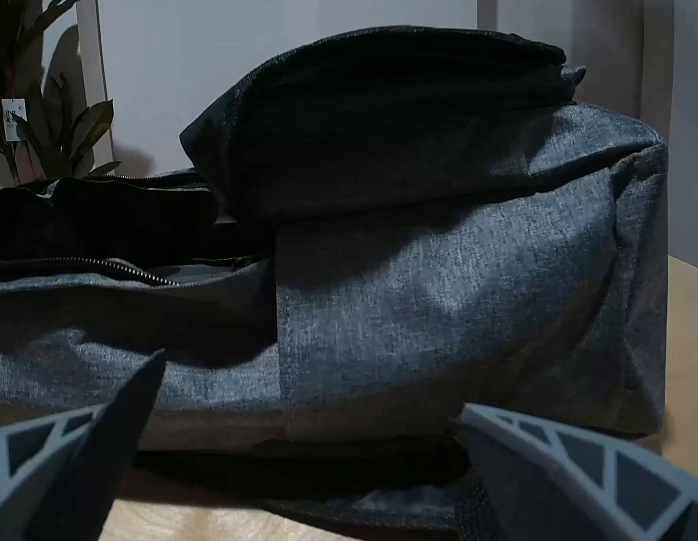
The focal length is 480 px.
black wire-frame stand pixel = not in this picture
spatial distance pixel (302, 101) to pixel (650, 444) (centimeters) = 23.7
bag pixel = (362, 305)
